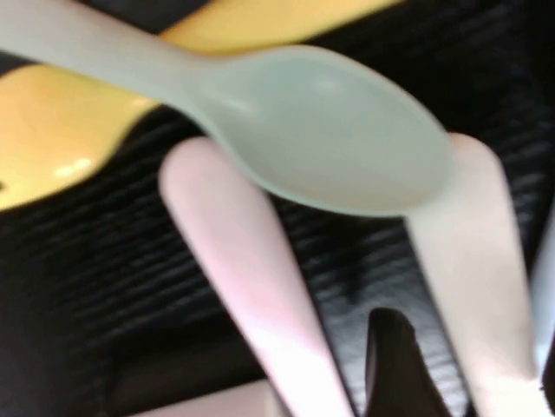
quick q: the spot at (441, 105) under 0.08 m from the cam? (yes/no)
No.
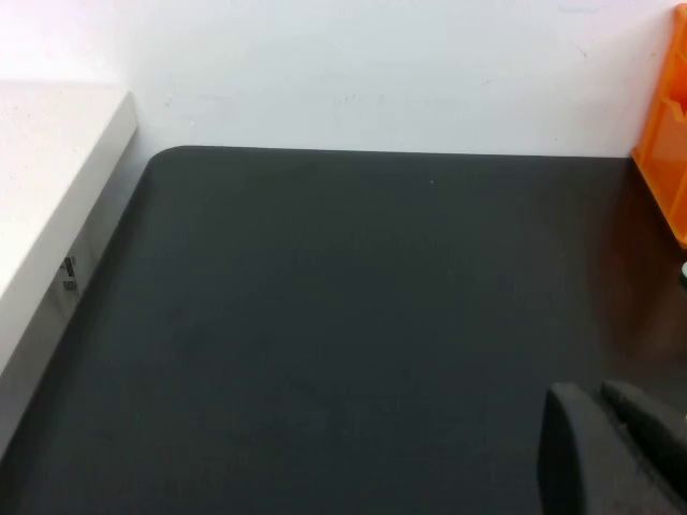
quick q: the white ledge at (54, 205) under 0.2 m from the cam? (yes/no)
No.
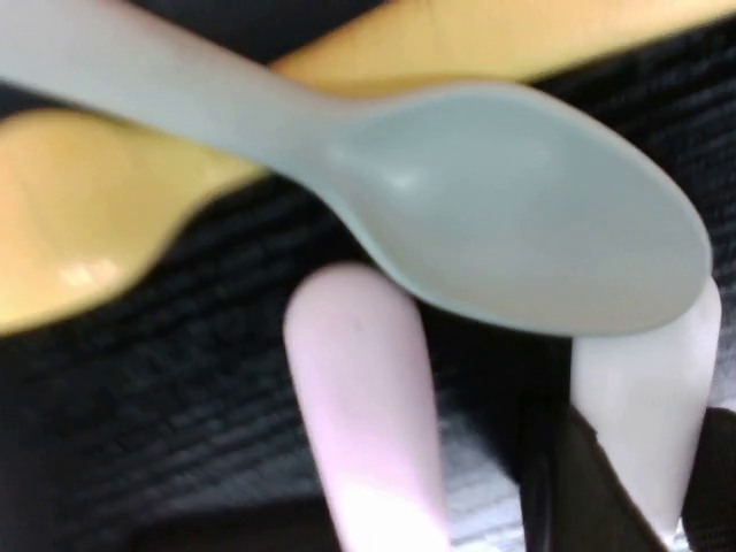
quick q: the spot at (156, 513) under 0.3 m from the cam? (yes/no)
Yes.
